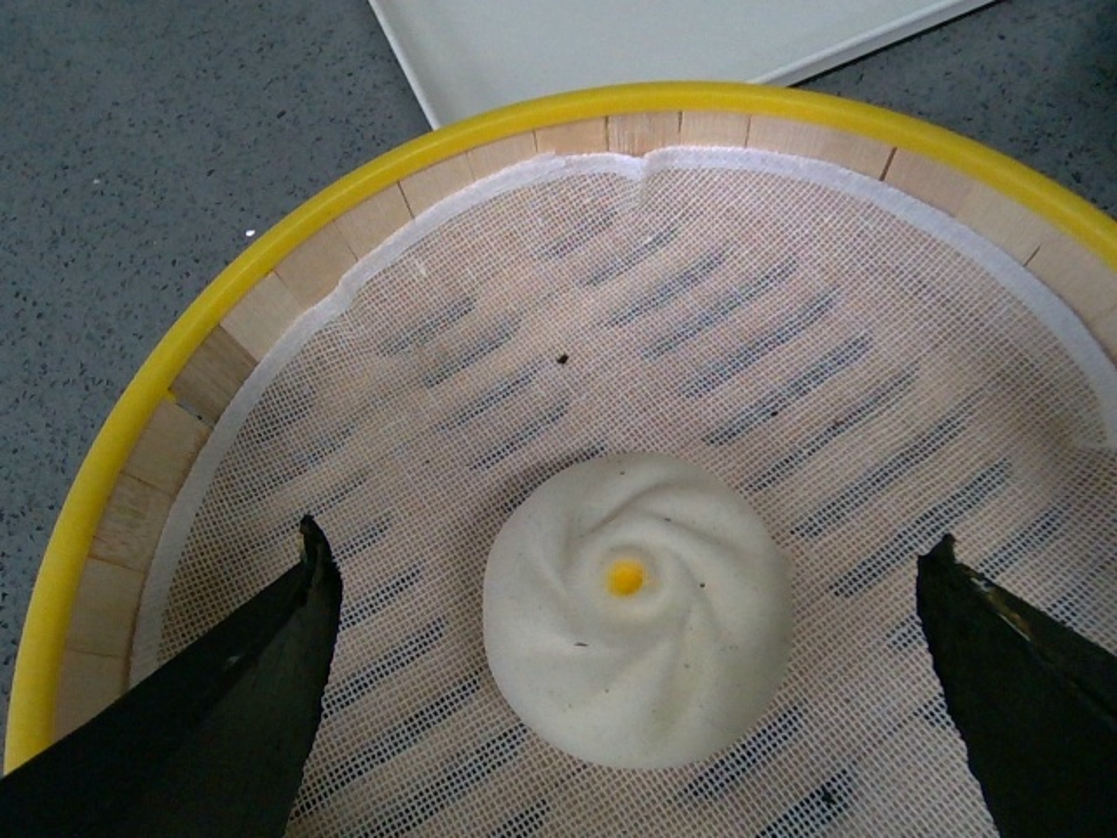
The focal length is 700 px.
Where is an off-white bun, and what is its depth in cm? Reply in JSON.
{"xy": [653, 676], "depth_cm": 10.9}
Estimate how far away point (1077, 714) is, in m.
0.072
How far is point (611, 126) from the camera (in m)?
0.165
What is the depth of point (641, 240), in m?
0.182
